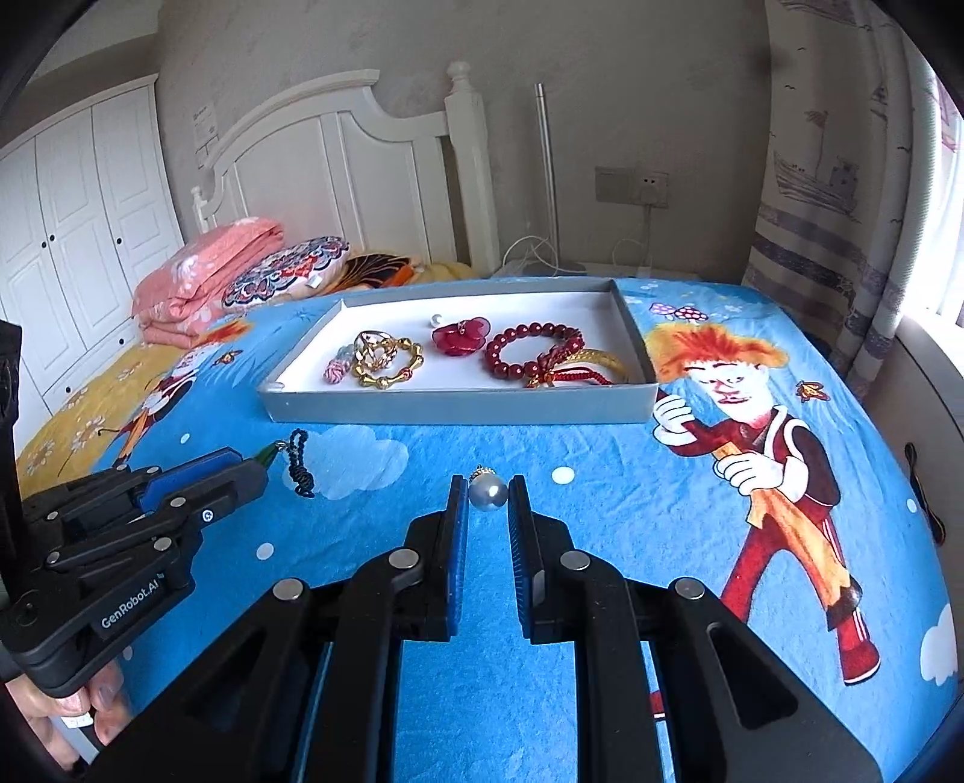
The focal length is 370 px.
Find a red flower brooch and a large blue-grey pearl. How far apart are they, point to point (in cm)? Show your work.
Red flower brooch: pixel (463, 338), depth ~ 29.6 cm
Large blue-grey pearl: pixel (487, 490), depth ~ 11.8 cm
Gap in the image plane ~ 8.0 cm
Depth gap = 29.6 - 11.8 = 17.8 cm
Distance = sqrt(gap in the image plane**2 + depth gap**2) = sqrt(8.0**2 + 17.8**2) = 19.5 cm
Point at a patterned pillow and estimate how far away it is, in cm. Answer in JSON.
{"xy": [302, 270], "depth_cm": 73.8}
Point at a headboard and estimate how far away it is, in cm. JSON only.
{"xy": [319, 159], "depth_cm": 90.3}
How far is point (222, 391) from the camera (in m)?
0.321
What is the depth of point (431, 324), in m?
0.350
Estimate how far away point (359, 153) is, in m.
0.855
